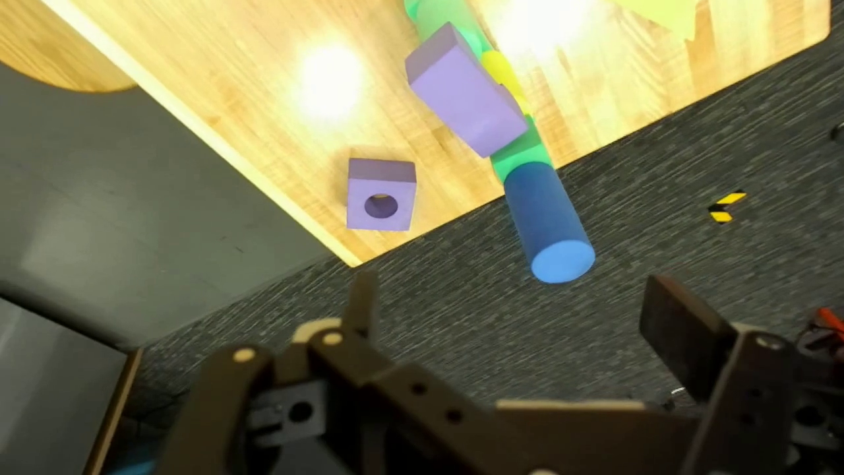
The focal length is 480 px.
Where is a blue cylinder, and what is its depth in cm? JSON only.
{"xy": [552, 235], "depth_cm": 28.4}
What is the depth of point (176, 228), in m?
1.879
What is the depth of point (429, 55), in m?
0.290
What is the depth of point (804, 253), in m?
2.591
